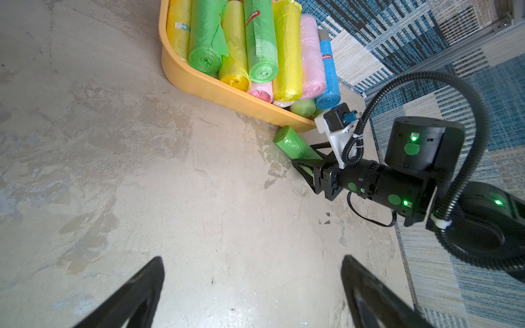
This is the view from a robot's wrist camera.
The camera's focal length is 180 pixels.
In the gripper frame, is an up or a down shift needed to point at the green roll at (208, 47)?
up
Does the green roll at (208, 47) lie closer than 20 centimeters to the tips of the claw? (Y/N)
N
